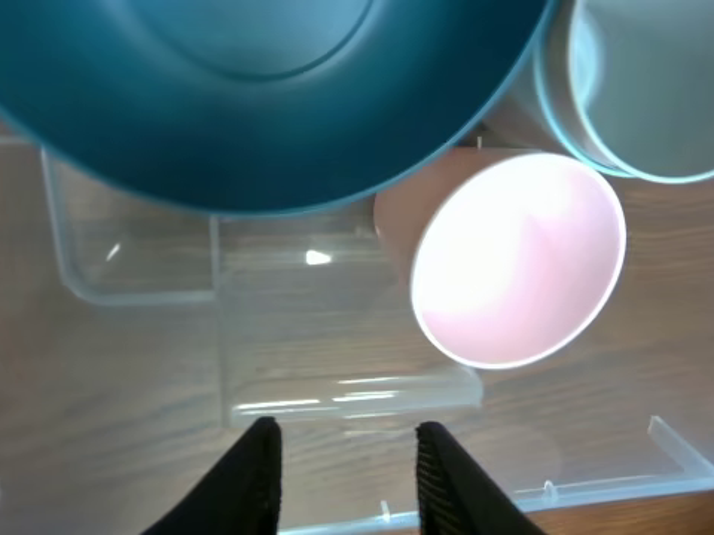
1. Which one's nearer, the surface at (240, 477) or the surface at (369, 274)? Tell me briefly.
Closer: the surface at (240, 477)
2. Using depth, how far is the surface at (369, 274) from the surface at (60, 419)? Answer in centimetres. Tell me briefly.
Best guess: 17.8 centimetres.
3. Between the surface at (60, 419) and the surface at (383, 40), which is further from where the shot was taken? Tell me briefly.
The surface at (60, 419), by depth.
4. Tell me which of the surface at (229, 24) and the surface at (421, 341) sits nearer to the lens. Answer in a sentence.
The closer one is the surface at (229, 24).
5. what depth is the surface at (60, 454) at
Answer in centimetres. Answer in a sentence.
It's about 25.3 centimetres away.
